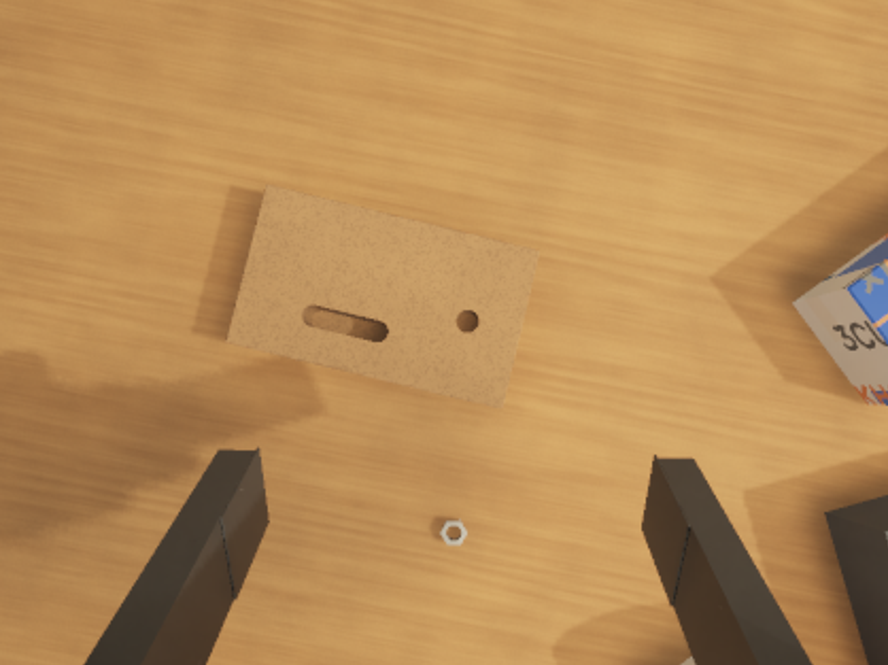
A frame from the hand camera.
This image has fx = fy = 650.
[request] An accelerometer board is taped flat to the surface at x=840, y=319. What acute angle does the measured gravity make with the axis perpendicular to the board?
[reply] 90°
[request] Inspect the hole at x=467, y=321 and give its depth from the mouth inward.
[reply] 1 centimetre
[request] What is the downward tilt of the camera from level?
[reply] 84°
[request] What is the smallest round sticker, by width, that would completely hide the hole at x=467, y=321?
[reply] 1 centimetre
